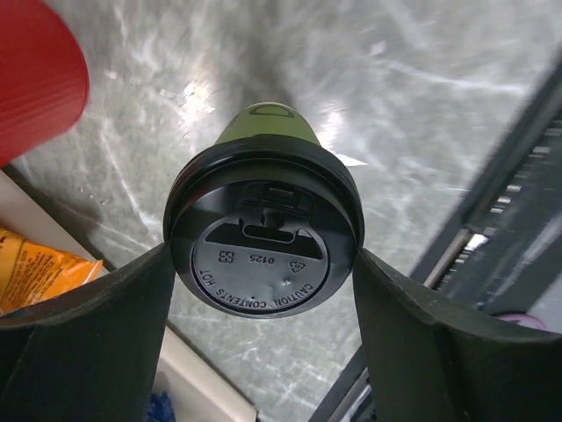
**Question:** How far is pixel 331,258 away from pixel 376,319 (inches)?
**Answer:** 1.3

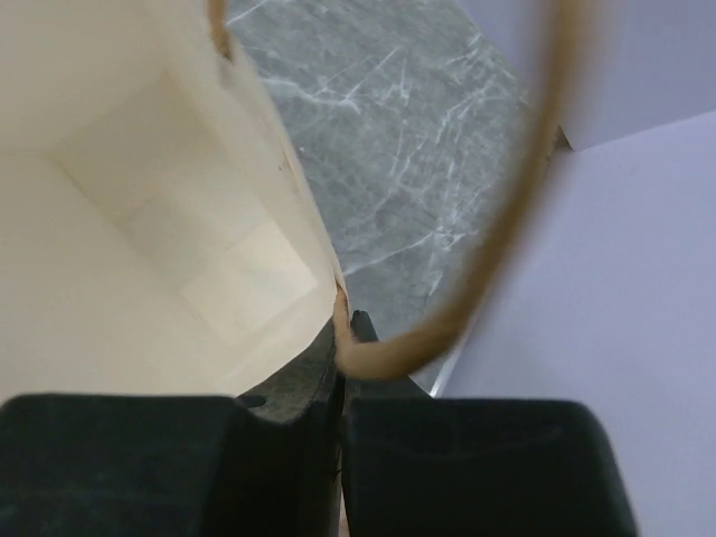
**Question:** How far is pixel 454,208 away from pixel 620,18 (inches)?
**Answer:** 10.0

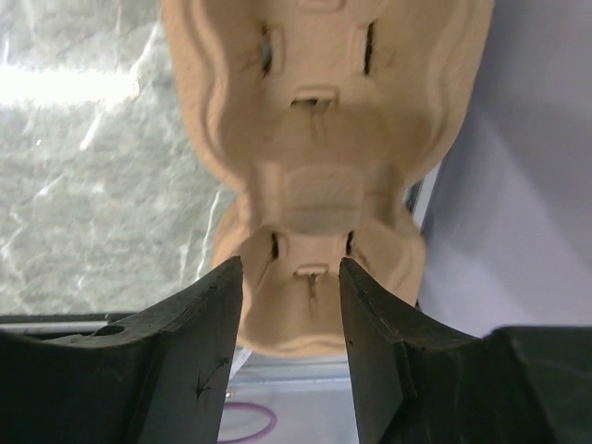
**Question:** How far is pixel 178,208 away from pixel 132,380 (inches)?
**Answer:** 7.3

